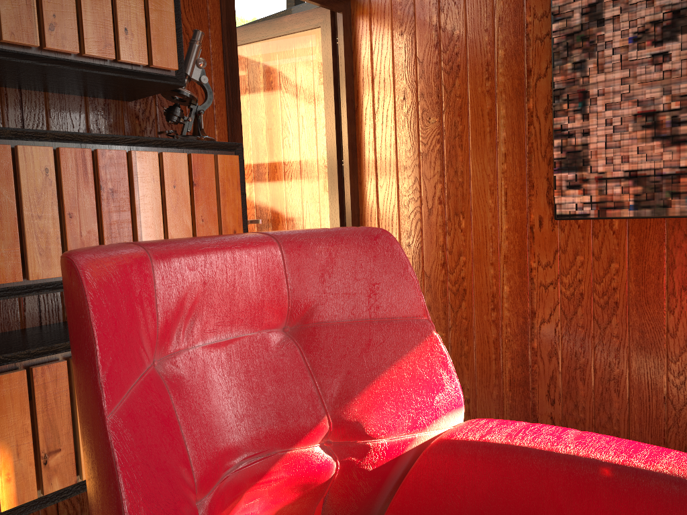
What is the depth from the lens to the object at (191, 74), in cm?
182.6
